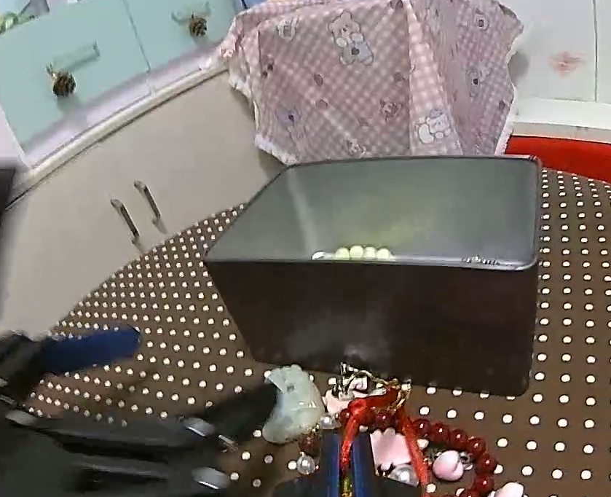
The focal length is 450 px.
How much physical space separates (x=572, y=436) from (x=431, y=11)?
1.000 meters

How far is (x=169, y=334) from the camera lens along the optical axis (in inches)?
10.91

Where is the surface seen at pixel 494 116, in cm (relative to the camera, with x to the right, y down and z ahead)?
(53.9, -40.6, 120.5)

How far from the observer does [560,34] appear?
1.243m

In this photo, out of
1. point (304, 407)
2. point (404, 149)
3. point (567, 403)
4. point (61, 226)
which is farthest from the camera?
point (404, 149)

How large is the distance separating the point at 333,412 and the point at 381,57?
894 millimetres

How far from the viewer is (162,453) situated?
116mm

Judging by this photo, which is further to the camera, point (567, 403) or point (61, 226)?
point (61, 226)

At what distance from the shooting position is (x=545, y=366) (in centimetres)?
17.6

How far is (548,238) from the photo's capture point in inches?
9.74

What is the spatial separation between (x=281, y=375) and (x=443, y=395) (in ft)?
0.256

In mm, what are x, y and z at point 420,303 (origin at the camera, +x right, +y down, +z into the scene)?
(43, 20, 164)

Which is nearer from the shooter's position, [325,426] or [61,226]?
[325,426]

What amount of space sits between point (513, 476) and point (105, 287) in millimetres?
339

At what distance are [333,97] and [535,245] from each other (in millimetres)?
963

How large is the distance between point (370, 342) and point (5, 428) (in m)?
0.146

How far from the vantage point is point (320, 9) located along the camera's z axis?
99.7cm

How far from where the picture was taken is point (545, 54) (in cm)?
130.9

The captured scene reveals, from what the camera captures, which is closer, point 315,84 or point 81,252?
point 81,252

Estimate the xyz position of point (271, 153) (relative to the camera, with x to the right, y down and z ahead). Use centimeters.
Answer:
(-9.1, -25.2, 117.1)

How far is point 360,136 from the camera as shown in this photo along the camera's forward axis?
1050 millimetres

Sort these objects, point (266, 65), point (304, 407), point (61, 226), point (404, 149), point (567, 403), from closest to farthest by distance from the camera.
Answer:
1. point (567, 403)
2. point (304, 407)
3. point (61, 226)
4. point (404, 149)
5. point (266, 65)

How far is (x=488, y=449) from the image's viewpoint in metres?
0.152
